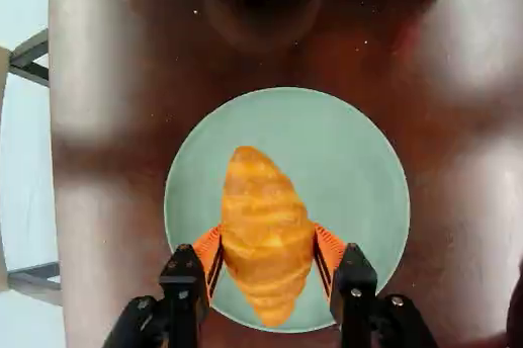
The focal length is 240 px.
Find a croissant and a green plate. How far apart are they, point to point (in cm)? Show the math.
Croissant: pixel (268, 231), depth ≈ 14.6 cm
Green plate: pixel (344, 170), depth ≈ 25.3 cm
Gap across the image ≈ 9.4 cm
Depth gap = 25.3 - 14.6 = 10.7 cm
Distance = √(gap across the image² + depth gap²) = √(9.4² + 10.7²) = 14.2 cm
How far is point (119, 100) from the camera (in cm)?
28.1
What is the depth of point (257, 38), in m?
0.272
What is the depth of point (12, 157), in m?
1.110
